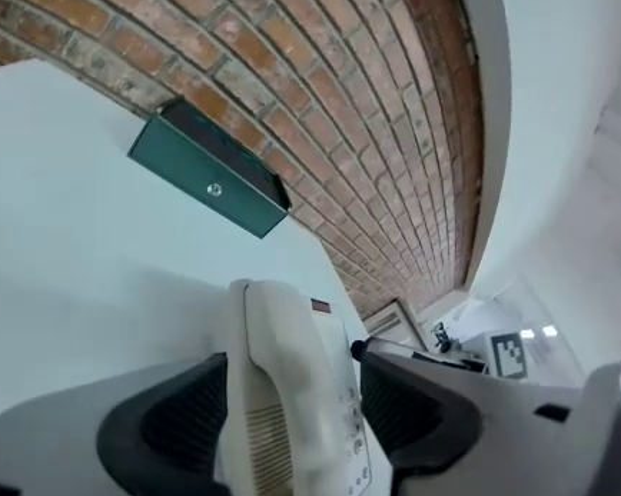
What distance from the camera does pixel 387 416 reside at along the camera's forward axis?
0.07 metres

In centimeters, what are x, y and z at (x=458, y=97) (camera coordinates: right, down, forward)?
(43.7, -43.7, 49.4)

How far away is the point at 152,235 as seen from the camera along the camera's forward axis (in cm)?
19.0

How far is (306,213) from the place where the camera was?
62.3 cm

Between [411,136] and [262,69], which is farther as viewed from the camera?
[411,136]

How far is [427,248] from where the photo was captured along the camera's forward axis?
3.781 feet

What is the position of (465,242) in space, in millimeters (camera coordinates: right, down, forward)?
(1096, -41, 1362)

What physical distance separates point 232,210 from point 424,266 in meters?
1.38

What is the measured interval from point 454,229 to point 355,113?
3.292 feet

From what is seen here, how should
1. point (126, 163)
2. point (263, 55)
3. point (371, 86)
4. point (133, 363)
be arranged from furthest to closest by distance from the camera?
1. point (371, 86)
2. point (263, 55)
3. point (126, 163)
4. point (133, 363)

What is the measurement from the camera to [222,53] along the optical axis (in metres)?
0.27

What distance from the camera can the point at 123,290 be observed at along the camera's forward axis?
135 millimetres

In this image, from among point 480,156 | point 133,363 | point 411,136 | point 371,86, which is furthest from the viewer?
point 480,156

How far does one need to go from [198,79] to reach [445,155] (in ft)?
2.47

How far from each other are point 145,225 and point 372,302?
1.48 metres

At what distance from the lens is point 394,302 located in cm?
165.4

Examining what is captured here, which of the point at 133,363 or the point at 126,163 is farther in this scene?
the point at 126,163

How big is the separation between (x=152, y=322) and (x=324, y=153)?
482 mm

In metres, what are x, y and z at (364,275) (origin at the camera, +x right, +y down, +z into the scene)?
(0.273, 0.138, 1.086)

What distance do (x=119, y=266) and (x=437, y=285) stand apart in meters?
2.26

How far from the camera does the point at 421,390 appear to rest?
0.172 feet

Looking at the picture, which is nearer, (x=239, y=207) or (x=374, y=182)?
(x=239, y=207)

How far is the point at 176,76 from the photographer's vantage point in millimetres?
269
